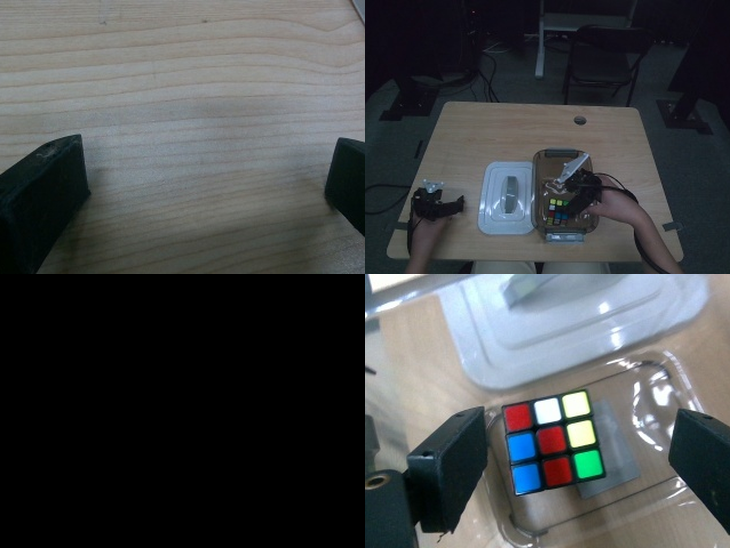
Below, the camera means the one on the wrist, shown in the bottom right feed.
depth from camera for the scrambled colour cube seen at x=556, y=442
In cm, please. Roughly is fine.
15 cm
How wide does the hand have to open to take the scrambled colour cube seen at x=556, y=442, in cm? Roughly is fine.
5 cm
